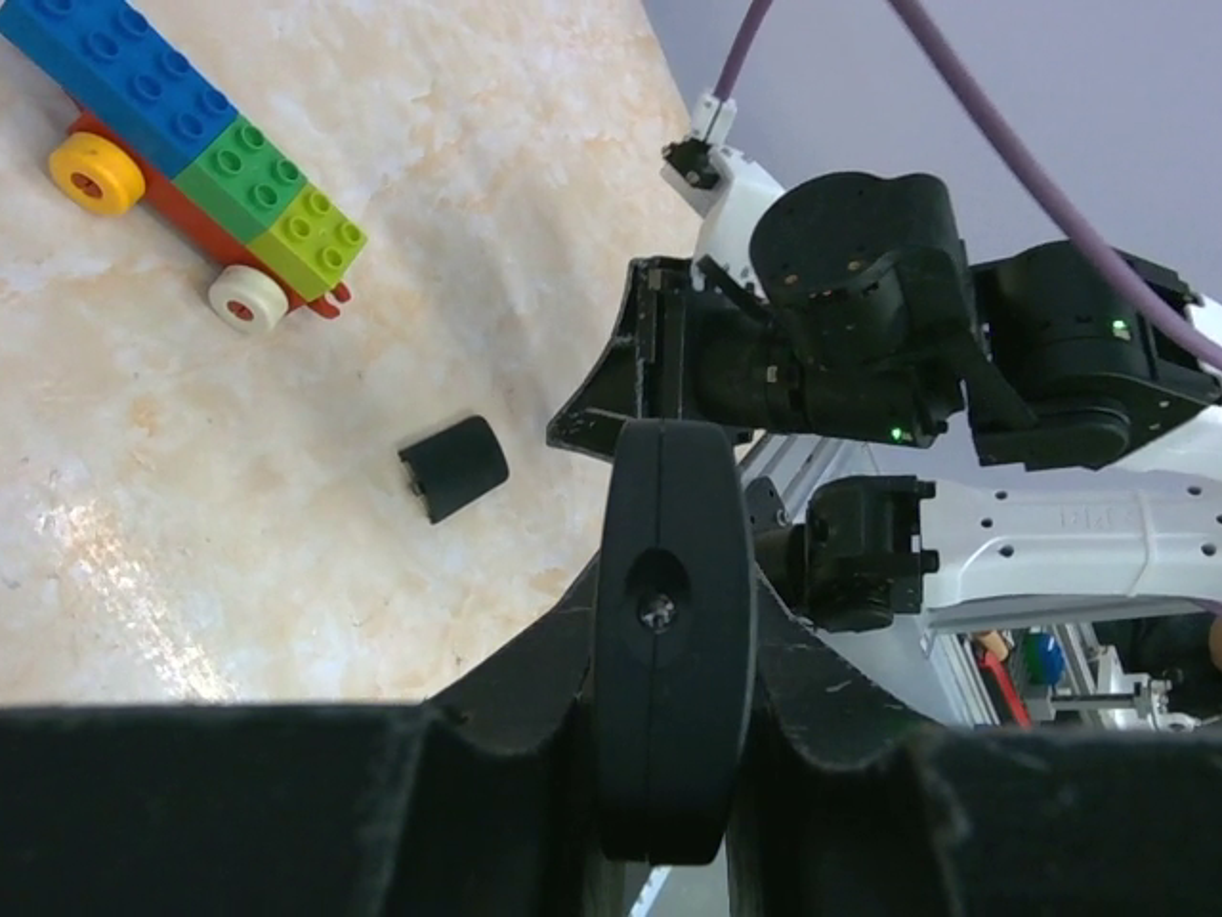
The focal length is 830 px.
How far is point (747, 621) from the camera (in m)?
0.079
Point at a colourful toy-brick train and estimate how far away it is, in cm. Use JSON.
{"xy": [163, 148], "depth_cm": 28.8}
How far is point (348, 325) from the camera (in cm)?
38.2
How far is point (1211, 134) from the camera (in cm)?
59.2
